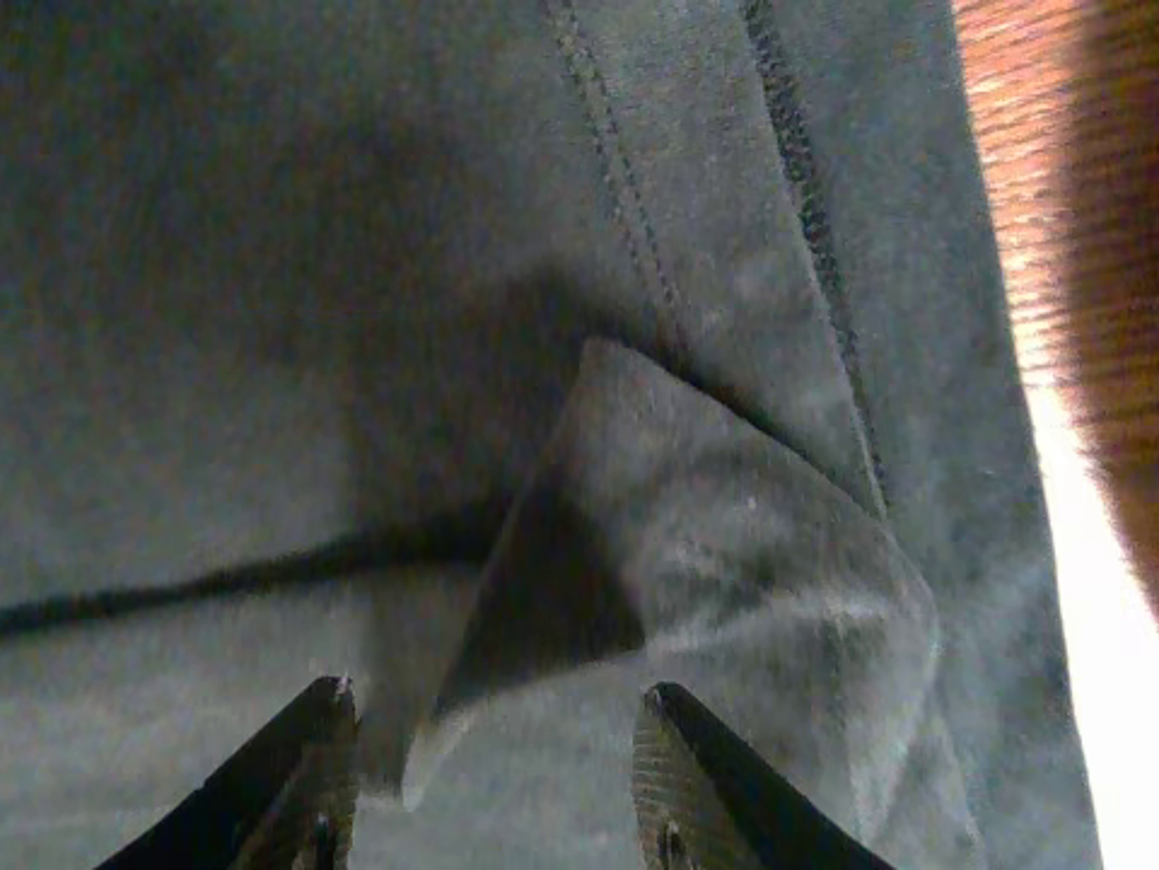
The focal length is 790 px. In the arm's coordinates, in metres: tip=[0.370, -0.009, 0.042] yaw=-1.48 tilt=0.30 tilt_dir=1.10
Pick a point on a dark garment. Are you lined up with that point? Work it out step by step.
Dark garment: at (450, 315)
Spot straight below the gripper: (565, 557)
Error right in the image ≈ -0.021 m
Error up in the image ≈ 0.042 m
Image right, in the arm's axes = (cos(yaw), sin(yaw)) = (cos(-1.48), sin(-1.48)) = (0.091, -0.996)
Image up, in the arm's axes = (-sin(yaw), cos(yaw)) = (0.996, 0.091)
Move = error right × image right + error up × image up = -0.021 × (0.091, -0.996) + 0.042 × (0.996, 0.091) = (0.040, 0.025) m
New position = tip + move = (0.370, -0.009) + (0.040, 0.025) = (0.410, 0.016) m
Length of the move = √(0.040² + 0.025²) = 0.047 m
Lined up (within 0.02 m)? 0.047 ≥ 0.02, so no
